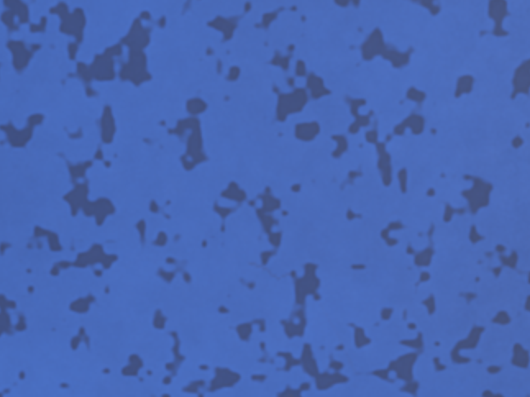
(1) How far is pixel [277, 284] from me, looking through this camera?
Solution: 19.8 centimetres
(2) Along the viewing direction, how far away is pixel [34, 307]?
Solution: 19.8 centimetres
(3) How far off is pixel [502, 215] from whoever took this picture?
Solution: 19.7 centimetres
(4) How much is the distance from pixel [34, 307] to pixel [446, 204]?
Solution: 10.2 centimetres
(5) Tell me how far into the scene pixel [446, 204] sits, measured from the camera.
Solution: 19.6 centimetres
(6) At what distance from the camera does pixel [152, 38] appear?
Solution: 19.2 centimetres
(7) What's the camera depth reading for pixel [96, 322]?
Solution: 19.9 centimetres
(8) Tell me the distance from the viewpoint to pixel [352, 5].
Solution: 19.2 centimetres
